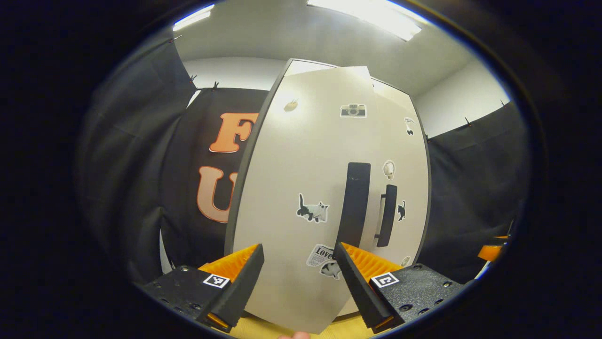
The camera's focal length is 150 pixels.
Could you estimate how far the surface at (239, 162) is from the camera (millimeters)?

753mm

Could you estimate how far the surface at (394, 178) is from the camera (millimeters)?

295mm

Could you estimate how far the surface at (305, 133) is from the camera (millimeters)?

293mm

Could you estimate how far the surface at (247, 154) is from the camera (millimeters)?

287mm

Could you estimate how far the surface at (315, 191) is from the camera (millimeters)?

263mm

